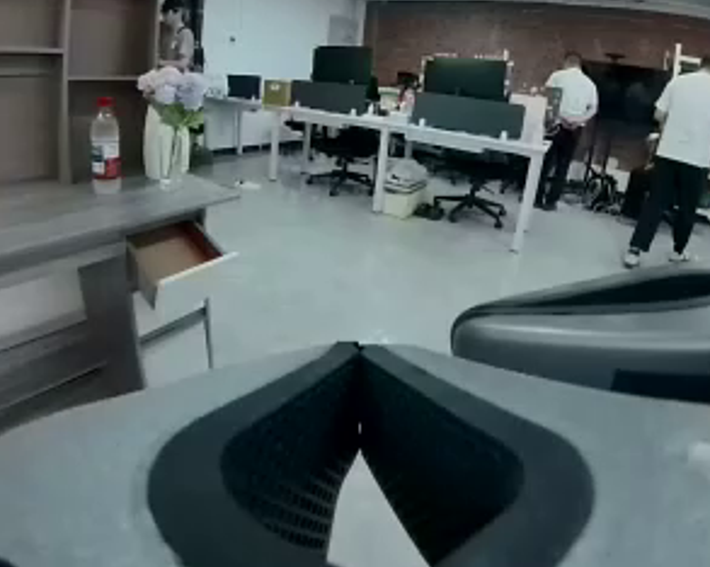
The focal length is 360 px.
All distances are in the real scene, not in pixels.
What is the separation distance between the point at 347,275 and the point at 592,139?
370.7cm

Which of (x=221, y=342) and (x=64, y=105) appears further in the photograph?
(x=221, y=342)

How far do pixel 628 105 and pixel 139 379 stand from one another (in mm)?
5084

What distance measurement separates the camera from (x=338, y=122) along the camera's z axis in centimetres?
266.1

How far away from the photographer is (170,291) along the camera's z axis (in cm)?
70.6

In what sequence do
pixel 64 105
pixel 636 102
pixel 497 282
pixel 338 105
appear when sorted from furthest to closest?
pixel 636 102, pixel 338 105, pixel 497 282, pixel 64 105

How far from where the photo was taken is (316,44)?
4.43 m

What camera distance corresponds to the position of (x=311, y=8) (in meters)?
4.05

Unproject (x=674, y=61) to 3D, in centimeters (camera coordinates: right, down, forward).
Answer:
(362.4, -216.2, 272.4)

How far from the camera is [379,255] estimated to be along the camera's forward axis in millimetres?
2236

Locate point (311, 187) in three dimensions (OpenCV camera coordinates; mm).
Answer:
(-414, -881, 3316)

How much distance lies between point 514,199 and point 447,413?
3790mm

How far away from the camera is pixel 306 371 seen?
0.10 meters

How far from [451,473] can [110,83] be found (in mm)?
1167

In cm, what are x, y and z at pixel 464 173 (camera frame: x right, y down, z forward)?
(89.4, -86.3, 278.9)

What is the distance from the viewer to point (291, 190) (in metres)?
3.19

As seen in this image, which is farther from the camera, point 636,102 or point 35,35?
point 636,102

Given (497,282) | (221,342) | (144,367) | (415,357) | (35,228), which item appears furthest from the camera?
(497,282)

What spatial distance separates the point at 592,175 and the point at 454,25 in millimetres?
2901

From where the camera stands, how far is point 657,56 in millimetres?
3128

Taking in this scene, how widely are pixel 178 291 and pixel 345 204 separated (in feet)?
7.70

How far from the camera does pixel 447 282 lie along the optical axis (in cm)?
200.4

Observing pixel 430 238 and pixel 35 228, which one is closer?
pixel 35 228
